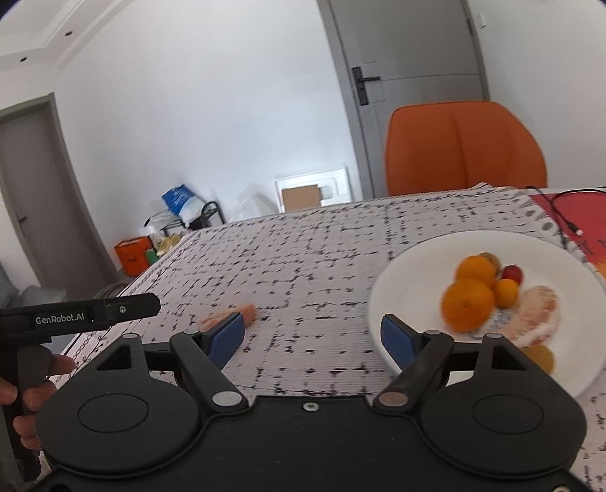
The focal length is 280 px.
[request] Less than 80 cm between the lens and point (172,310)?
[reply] yep
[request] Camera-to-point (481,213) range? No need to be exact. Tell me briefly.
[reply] 35 cm.
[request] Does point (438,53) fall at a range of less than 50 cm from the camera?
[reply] nope
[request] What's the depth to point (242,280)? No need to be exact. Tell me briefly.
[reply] Somewhere near 35 cm.
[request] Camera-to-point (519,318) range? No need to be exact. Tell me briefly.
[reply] Around 17 cm.
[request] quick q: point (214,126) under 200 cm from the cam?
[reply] yep
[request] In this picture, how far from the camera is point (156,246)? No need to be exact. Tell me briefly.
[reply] Estimated at 203 cm.
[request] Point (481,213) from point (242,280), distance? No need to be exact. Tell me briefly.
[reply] About 34 cm apart.
